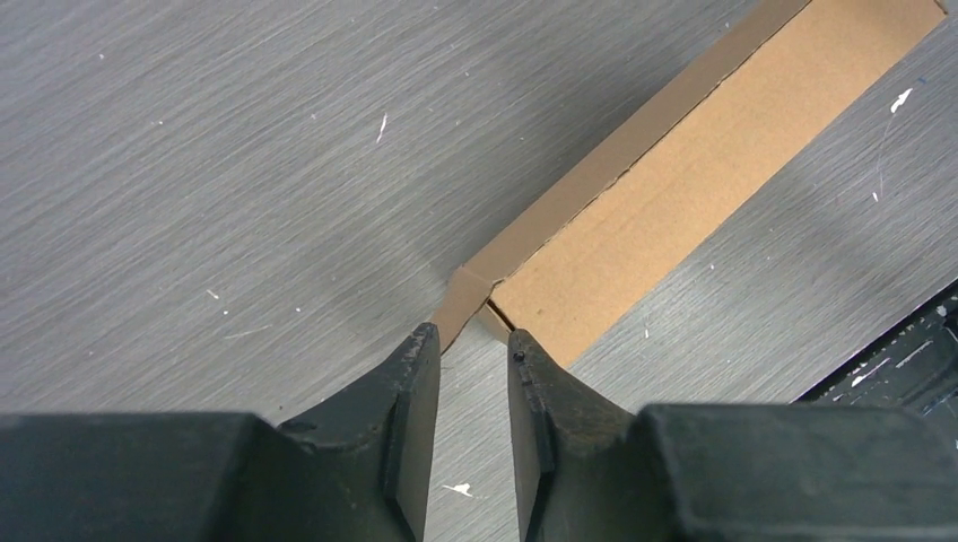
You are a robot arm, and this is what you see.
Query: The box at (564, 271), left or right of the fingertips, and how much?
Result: Right 39 mm
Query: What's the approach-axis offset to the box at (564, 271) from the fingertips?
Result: 53 mm
